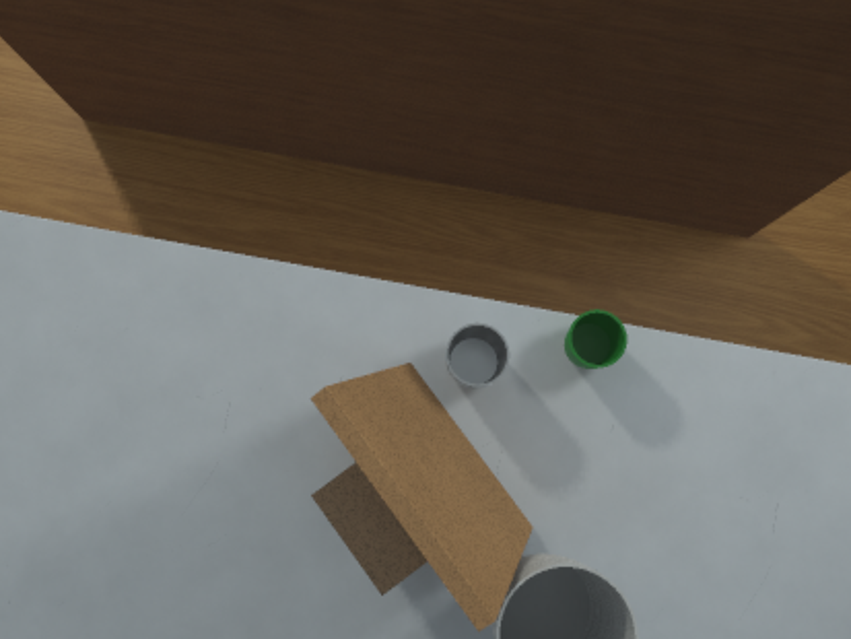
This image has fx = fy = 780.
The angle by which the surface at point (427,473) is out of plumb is 18°.
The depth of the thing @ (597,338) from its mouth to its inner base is 34 millimetres.
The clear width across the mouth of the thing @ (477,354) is 47 millimetres.
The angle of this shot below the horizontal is 80°.
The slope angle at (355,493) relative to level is 0°.
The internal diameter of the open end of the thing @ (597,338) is 42 millimetres.
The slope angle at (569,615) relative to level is 0°.
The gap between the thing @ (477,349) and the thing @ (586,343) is 50 millimetres.
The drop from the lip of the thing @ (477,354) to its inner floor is 47 millimetres.
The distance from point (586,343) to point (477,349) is 93 millimetres.
